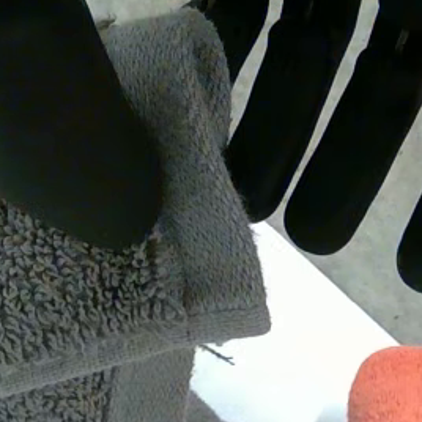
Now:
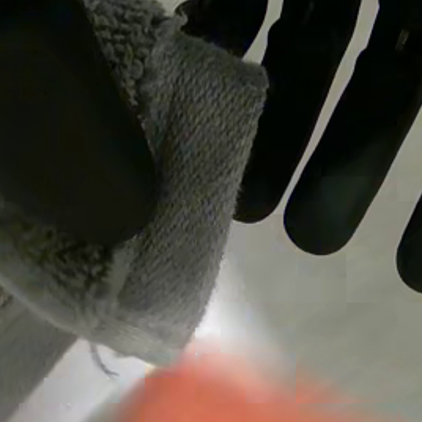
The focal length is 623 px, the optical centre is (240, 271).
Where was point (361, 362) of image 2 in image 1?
out of view
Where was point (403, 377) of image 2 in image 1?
out of view
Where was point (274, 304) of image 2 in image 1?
out of view
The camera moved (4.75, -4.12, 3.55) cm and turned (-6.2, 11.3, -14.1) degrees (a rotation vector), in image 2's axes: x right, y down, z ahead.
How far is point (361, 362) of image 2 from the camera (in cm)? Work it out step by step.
Match in image 1: out of view, so can't triangulate
Estimated depth ≈ 60.6 cm
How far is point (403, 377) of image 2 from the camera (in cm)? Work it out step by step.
Match in image 1: out of view, so can't triangulate
Estimated depth ≈ 59.9 cm
